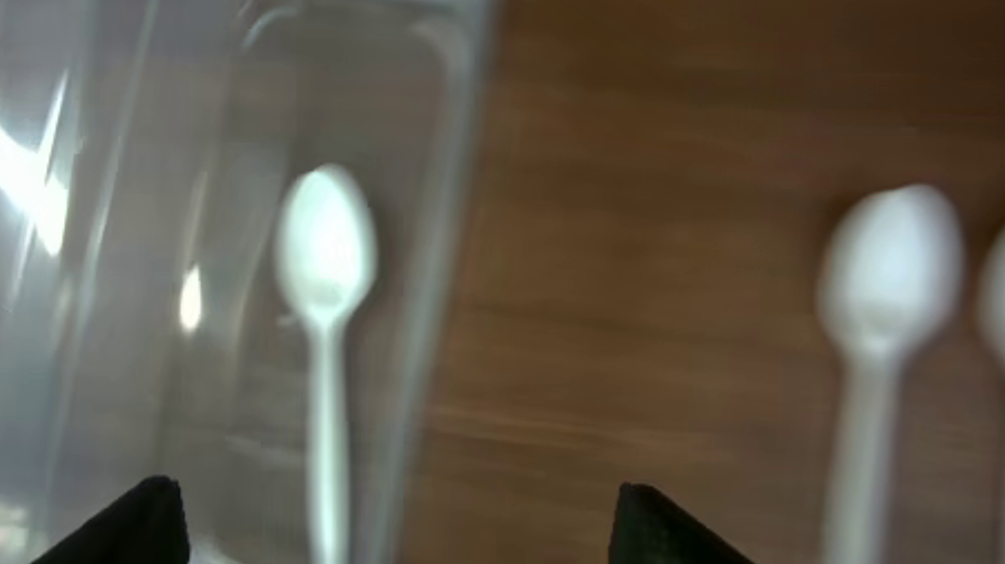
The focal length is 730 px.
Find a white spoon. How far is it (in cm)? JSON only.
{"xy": [896, 253], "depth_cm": 26.5}
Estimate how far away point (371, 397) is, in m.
0.302
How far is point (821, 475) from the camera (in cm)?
27.3
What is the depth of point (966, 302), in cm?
27.1
